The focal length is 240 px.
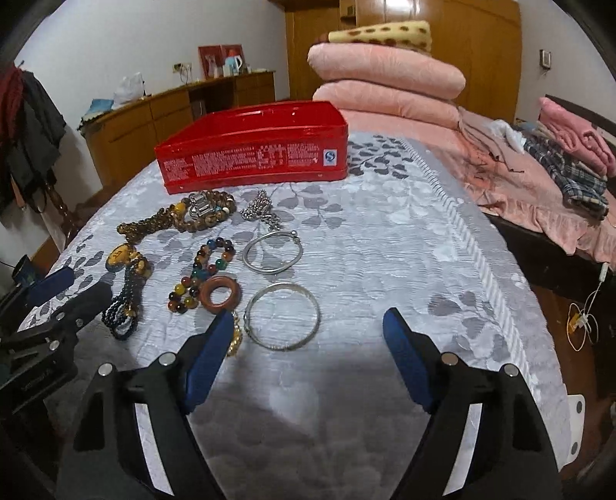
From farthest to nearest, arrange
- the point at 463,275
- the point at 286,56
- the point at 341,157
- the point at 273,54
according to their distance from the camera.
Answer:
the point at 286,56, the point at 273,54, the point at 341,157, the point at 463,275

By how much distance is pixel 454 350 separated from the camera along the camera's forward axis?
11.6 cm

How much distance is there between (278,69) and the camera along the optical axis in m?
2.896

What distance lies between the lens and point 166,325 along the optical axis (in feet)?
0.455

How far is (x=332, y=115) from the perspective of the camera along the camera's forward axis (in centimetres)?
36.4

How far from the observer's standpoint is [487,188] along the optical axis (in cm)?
61.8

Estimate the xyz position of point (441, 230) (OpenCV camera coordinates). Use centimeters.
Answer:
(12.7, -2.0, 20.0)

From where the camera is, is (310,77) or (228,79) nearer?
(228,79)

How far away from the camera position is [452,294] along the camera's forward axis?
14.7cm

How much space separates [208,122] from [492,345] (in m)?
0.530

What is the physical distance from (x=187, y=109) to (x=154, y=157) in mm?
475

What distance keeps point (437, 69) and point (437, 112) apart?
18.6cm

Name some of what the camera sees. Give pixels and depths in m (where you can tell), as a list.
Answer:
- silver bangle (283,315)
- red tin (253,154): 0.247 m
- bed (384,247): 0.188 m

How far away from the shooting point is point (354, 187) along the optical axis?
26.0cm

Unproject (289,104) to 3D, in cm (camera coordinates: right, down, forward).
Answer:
(-3.7, -28.4, 39.2)

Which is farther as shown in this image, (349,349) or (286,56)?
(286,56)

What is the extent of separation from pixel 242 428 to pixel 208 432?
20 mm

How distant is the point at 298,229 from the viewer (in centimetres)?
20.9
